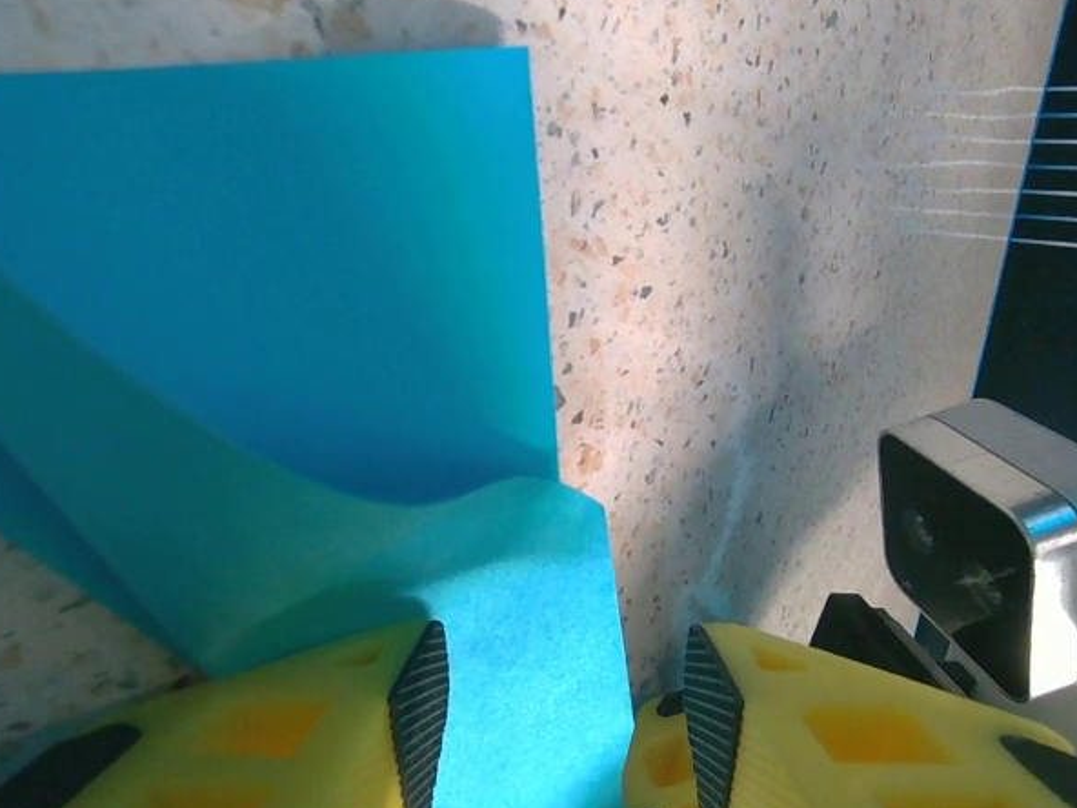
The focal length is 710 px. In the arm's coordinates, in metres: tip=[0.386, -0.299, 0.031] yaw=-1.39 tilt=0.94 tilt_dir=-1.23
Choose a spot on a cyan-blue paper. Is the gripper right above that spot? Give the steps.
Cyan-blue paper: pixel (262, 377)
Going straight down, the gripper lands at: (495, 618)
Offset right in the image ≈ -0.026 m
Offset up in the image ≈ 0.042 m
Image right, in the arm's axes = (cos(yaw), sin(yaw)) = (cos(-1.39), sin(-1.39)) = (0.180, -0.984)
Image up, in the arm's axes = (-sin(yaw), cos(yaw)) = (0.984, 0.180)
Move = offset right · image right + offset up · image up = -0.026 · (0.180, -0.984) + 0.042 · (0.984, 0.180) = (0.037, 0.033) m
Goal = tip + move = (0.386, -0.299) + (0.037, 0.033) = (0.423, -0.266) m
Length of the move = √(0.037² + 0.033²) = 0.050 m
Lined up (within 0.02 m)? 0.050 ≥ 0.02, so no
